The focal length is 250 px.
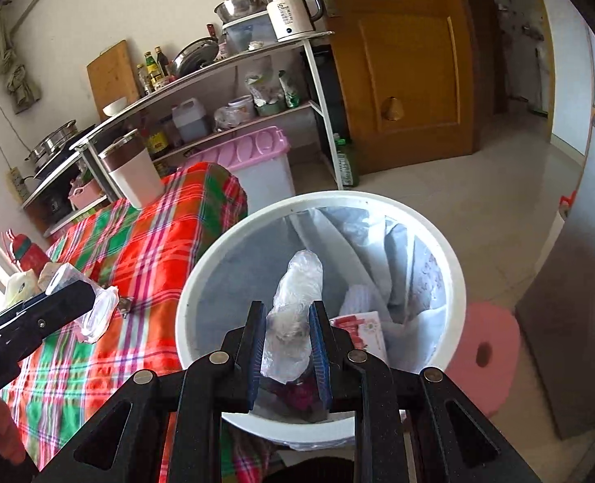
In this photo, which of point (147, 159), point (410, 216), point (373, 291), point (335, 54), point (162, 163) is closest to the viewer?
point (410, 216)

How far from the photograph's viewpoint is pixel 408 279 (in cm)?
24.7

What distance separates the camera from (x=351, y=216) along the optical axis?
273 millimetres

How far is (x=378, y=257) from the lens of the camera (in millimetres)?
273

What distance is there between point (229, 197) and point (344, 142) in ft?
2.44

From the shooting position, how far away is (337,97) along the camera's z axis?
100.8 cm

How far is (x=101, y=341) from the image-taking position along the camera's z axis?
0.20 metres

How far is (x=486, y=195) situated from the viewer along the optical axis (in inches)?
36.60

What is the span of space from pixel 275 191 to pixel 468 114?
3.724 feet

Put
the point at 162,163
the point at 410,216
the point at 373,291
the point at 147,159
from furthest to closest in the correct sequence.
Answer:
the point at 162,163 → the point at 147,159 → the point at 373,291 → the point at 410,216

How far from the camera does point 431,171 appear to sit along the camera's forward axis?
1.14 m

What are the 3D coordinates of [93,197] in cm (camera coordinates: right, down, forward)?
(-96.3, -22.0, 89.3)

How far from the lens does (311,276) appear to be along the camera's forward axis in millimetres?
135

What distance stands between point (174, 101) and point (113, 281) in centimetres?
118.1

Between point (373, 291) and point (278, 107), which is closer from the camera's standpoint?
point (373, 291)

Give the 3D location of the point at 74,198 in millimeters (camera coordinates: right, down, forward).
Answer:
(-1090, -221, 863)

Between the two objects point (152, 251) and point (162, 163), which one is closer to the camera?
point (152, 251)

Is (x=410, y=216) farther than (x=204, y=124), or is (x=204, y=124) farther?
(x=204, y=124)

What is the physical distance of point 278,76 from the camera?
1015 mm

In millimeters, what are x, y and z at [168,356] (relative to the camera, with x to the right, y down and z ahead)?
(-106, 95, 173)

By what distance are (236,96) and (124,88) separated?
2.098ft

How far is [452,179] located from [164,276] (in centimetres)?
128.4

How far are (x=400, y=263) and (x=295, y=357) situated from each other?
0.606 ft
